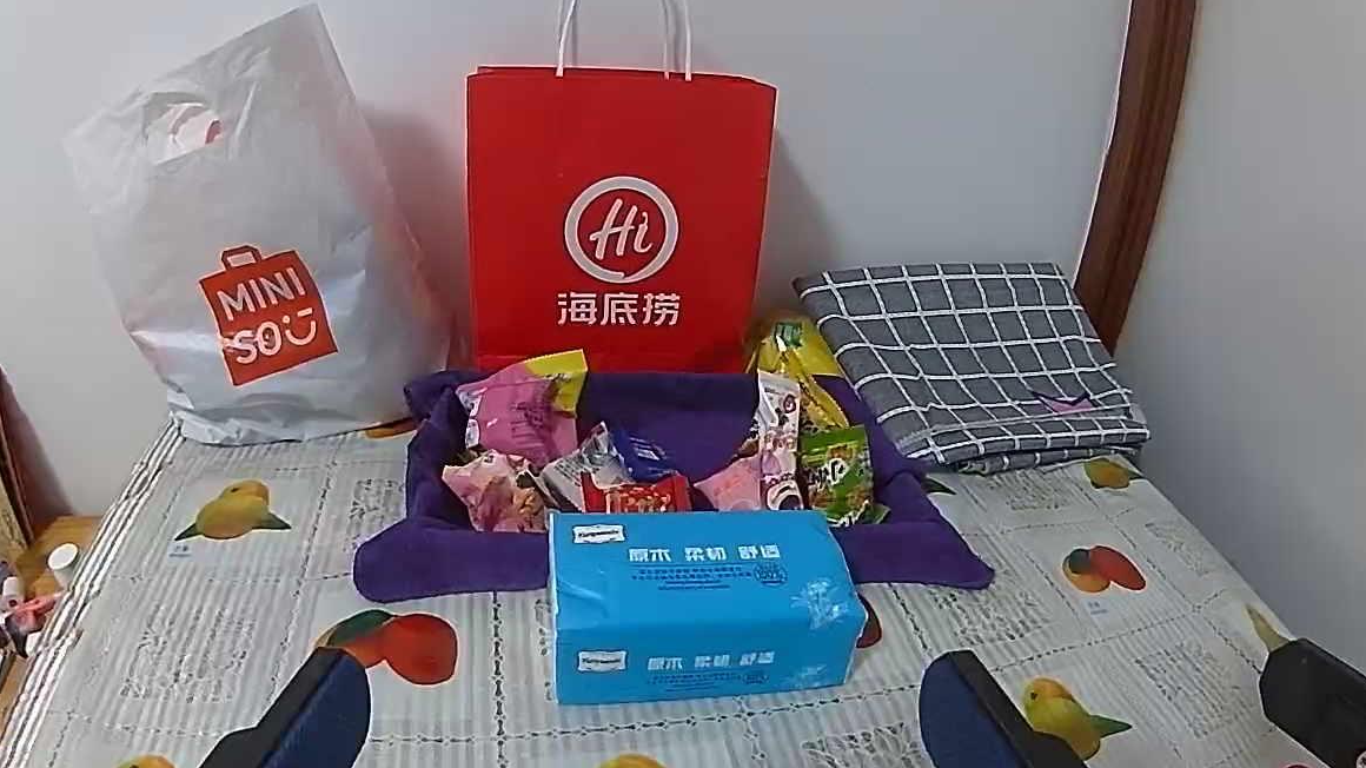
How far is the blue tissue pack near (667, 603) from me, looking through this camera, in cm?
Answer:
around 33.7cm
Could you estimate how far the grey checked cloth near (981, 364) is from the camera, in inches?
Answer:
around 24.9in
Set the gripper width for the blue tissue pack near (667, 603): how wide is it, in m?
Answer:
around 0.097m
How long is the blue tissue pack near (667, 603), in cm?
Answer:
around 15.2cm
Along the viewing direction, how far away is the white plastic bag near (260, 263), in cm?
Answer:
around 44.3cm
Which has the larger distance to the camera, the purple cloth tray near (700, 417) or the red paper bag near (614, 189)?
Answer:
the purple cloth tray
